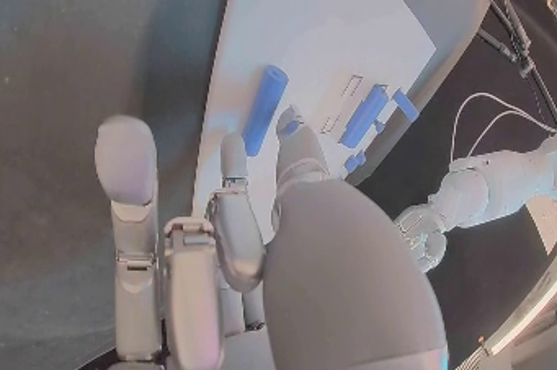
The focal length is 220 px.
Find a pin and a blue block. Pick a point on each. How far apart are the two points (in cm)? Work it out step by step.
Pin: at (267, 108), depth ~ 11.3 cm
Blue block: at (365, 116), depth ~ 19.3 cm
Offset across the image ~ 9.0 cm
Depth offset = 19.3 - 11.3 = 8.0 cm
Straight-line distance = sqrt(offset across the image**2 + depth offset**2) = sqrt(9.0**2 + 8.0**2) = 12.0 cm
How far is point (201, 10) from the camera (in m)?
0.073
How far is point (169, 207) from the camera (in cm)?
15.2
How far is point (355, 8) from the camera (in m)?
0.119
